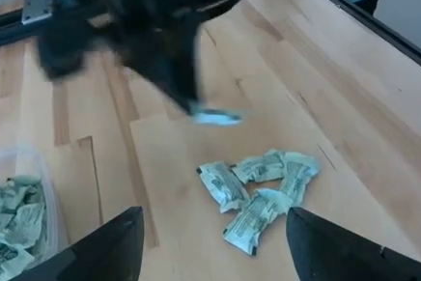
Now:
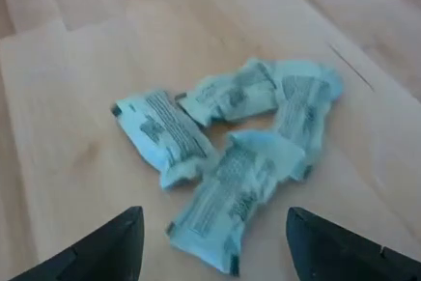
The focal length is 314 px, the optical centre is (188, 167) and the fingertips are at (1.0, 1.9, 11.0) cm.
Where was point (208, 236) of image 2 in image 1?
[242, 236]
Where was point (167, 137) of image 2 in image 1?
[225, 188]
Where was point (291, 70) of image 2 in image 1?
[291, 158]
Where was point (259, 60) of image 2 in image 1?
[276, 150]
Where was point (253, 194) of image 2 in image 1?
[265, 219]
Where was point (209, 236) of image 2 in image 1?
[242, 236]
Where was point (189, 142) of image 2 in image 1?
[236, 191]
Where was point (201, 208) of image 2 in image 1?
[240, 223]
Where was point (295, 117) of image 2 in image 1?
[290, 183]
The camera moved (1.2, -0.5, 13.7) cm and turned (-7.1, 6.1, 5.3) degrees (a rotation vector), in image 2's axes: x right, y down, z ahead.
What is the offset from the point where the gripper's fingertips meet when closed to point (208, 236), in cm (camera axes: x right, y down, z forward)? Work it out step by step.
Same point in image 1: (242, 236)
Lens distortion: small
Without the rotation = (242, 236) rotated by (7.1, -6.1, -5.3) degrees = (212, 192)
Parallax in y = 192 - 236 = -44 px
Pixels from centre = 192 - 167 = 25 px
Depth = (focal length * move down - pixels from centre * move ahead) / parallax = (314 * (-0.5) - 25 * 13.7) / (-44) = (-157 - 342.5) / (-44) = -499.5 / (-44) = 11.4 cm
Right of the camera = (x - centre x) * depth / focal length = (208 - 188) * 11.4 / 314 = 0.7 cm
Down from the camera = (y - centre y) * depth / focal length = (236 - 167) * 11.4 / 314 = 2.5 cm
From the fingertips = (right, down, depth) - fingertips = (0.7, 2.5, 11.4) - (1.0, 1.9, 11.0) = (-0.3, 0.6, 0.4) cm
Between the fingers? yes
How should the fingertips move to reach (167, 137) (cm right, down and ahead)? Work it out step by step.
Same point in image 1: (225, 188)
Lens distortion: small
Without the rotation = (225, 188) rotated by (7.1, -6.1, -5.3) degrees = (191, 147)
Parallax in x = 191 - 167 = 24 px
Pixels from centre = 191 - 188 = 3 px
Depth = (focal length * move right - pixels from centre * move ahead) / parallax = (314 * 1.2 - 3 * 13.7) / 24 = (376.8 - 41.1) / 24 = 335.7 / 24 = 14.0 cm
Right of the camera = (x - centre x) * depth / focal length = (167 - 188) * 14.0 / 314 = -0.9 cm
Down from the camera = (y - centre y) * depth / focal length = (137 - 167) * 14.0 / 314 = -1.3 cm
From the fingertips = (right, down, depth) - fingertips = (-0.9, -1.3, 14.0) - (1.0, 1.9, 11.0) = (-1.9, -3.2, 3.0) cm
Between the fingers? no
